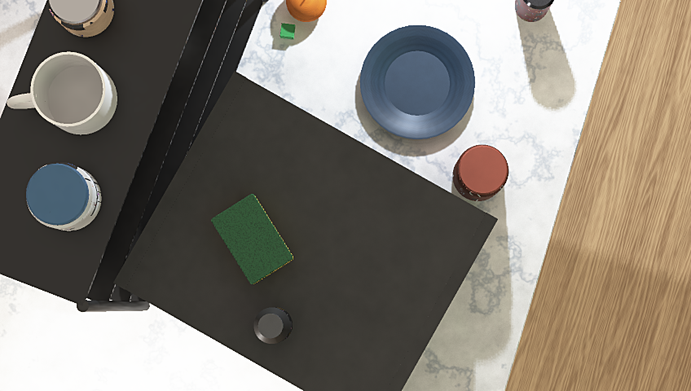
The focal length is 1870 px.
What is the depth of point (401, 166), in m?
2.400
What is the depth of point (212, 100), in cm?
292.3
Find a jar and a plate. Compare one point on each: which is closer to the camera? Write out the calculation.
Jar: at (63, 196), depth ≈ 218.0 cm
Plate: at (417, 81), depth ≈ 292.5 cm
Comparison: 218.0 < 292.5
Closer: jar
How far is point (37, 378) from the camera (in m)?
2.908
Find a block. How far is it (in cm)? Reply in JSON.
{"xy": [288, 31], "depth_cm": 291.4}
